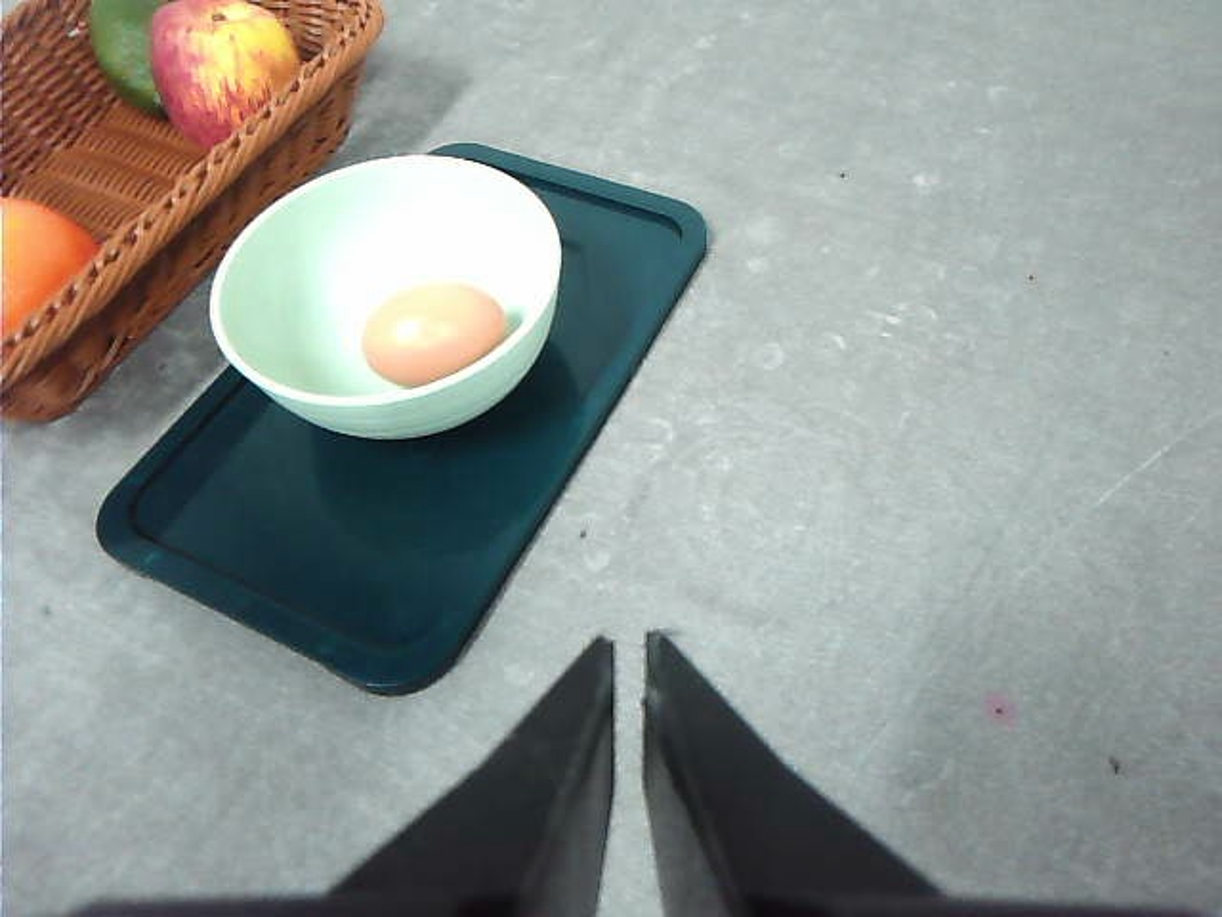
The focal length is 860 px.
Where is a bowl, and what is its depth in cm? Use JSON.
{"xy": [371, 230], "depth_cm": 37.2}
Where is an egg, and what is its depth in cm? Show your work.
Pixel: (430, 329)
Edge pixels: (367, 362), (493, 298)
Span in the image = √((493 − 367)² + (362 − 298)²) = 141 px
Physical span ≈ 5.8 cm
Distance from the camera = focal length × physical span / span in the image = 860 × 5.8 / 141 = 35.4 cm
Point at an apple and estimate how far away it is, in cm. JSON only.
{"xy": [222, 56], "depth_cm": 40.4}
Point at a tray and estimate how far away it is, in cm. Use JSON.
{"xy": [367, 553], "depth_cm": 33.3}
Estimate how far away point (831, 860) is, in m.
0.07
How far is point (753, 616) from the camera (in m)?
0.32
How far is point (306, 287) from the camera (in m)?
0.36
